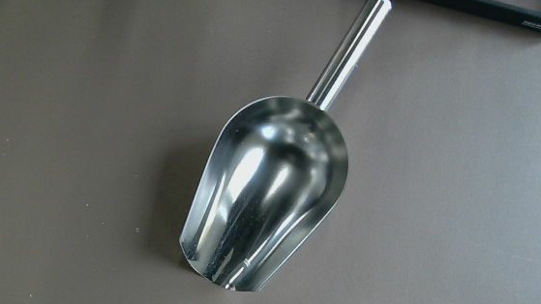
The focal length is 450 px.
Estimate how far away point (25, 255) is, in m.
0.343
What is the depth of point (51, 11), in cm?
37.3
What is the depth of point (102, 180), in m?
0.355
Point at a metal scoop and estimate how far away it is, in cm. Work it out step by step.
Pixel: (275, 174)
Edge pixels: (238, 112), (347, 162)
Apparent span = √((347 - 238)² + (162 - 112)²) = 120 px
Actual span ≈ 8.6 cm
Distance = focal length × actual span / apparent span = 450 × 8.6 / 120 = 32.2 cm
